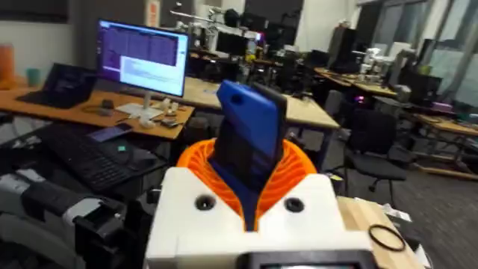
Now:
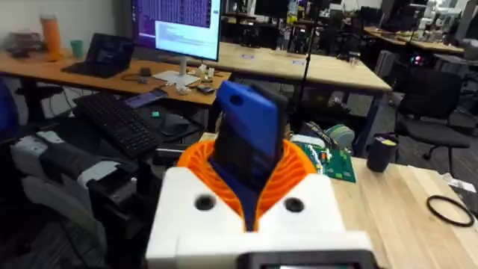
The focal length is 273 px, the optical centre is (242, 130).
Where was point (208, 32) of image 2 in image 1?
[174, 70]
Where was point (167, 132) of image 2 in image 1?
[135, 167]
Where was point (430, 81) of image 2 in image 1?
[371, 120]
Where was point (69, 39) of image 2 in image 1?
[25, 67]
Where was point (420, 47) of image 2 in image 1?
[362, 89]
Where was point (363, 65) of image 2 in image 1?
[315, 103]
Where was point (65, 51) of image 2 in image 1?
[19, 79]
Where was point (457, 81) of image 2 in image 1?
[393, 121]
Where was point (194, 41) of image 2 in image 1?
[160, 77]
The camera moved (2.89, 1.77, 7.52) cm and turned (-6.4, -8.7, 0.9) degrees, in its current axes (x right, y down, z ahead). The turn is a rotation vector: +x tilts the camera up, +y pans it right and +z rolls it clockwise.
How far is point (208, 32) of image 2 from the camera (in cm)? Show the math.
Same point in image 1: (174, 70)
Lens distortion: small
With the camera's turn undone = (174, 70) rotated by (6.4, 8.7, -0.9) degrees = (214, 40)
Shift in y = 40 - 32 = 8 px, too small to triangulate
Depth by eye ≈ 146.3 cm
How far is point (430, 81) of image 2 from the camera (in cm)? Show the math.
Same point in image 1: (371, 120)
Lens distortion: small
With the camera's turn undone = (371, 120) rotated by (6.4, 8.7, -0.9) degrees = (428, 84)
Shift in y = 84 - 81 = 3 px, too small to triangulate
Depth by eye ≈ 249.3 cm
